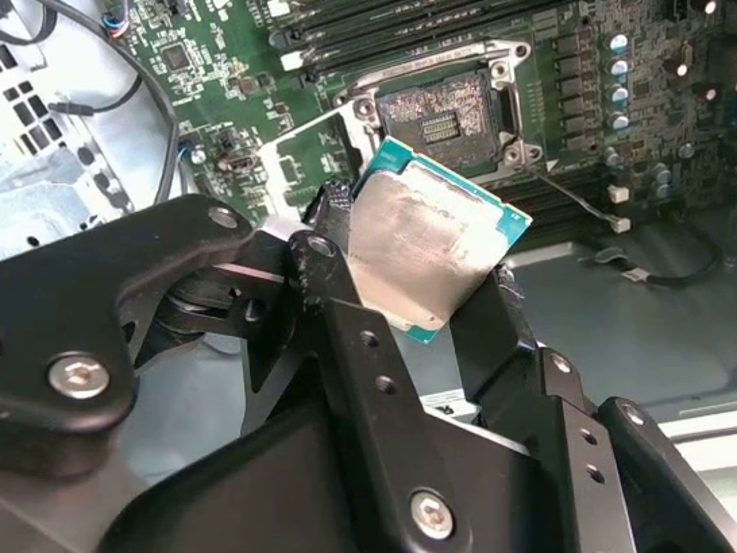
### Estimate the distance between the camera and the point at (697, 139). Use inches.
11.3 inches

### Estimate the distance between the camera and the point at (347, 163). Use inches.
11.9 inches

### Estimate the distance between the camera and the point at (223, 109). Use inches.
11.3 inches

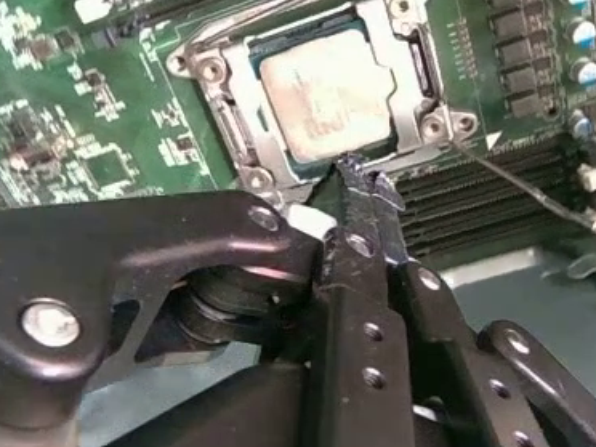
### Estimate the distance between the camera and the point at (178, 255). Use inches.
3.7 inches

### Estimate the distance between the camera and the point at (154, 191). Use inches.
10.2 inches

### Estimate the distance between the camera and the point at (481, 143). Use inches.
9.7 inches

